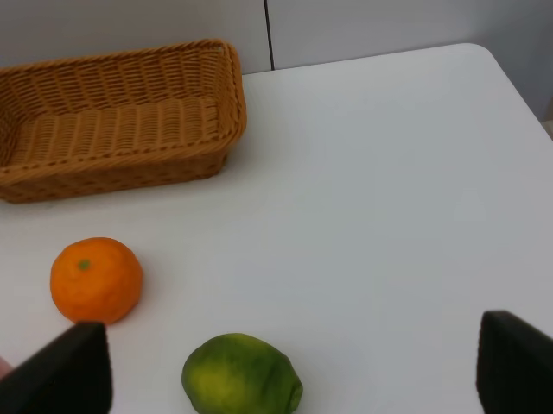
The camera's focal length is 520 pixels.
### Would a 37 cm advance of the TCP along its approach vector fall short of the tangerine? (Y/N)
N

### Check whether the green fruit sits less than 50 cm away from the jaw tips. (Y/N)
Y

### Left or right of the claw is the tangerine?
left

